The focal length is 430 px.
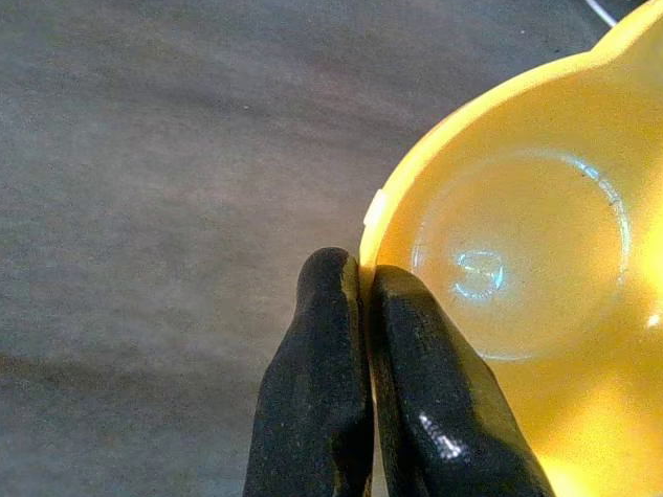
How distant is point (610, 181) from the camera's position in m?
0.133

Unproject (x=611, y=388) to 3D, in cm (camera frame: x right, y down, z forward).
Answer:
(9.5, 4.8, 14.2)

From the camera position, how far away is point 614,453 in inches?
5.42

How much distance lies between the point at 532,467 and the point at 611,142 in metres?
0.108

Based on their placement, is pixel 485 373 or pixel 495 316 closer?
pixel 485 373

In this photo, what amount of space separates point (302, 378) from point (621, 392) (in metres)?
0.134

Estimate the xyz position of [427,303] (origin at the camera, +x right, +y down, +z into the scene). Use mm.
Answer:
(17, 10, 73)

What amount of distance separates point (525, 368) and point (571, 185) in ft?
0.205

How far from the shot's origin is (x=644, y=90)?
109 mm

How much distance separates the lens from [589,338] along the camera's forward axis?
5.70 inches

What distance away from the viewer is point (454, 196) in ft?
0.406

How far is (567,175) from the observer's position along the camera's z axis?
5.14 inches

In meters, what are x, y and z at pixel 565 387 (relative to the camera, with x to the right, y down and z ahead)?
(0.080, 0.048, 0.144)

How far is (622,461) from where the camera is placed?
0.137 meters

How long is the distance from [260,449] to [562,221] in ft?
0.397

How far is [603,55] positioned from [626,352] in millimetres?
101

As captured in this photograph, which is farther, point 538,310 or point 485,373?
point 538,310

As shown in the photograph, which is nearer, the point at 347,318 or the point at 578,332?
the point at 347,318

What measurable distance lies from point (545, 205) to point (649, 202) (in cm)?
3.7

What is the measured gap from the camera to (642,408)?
140mm

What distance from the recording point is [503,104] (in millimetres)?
93
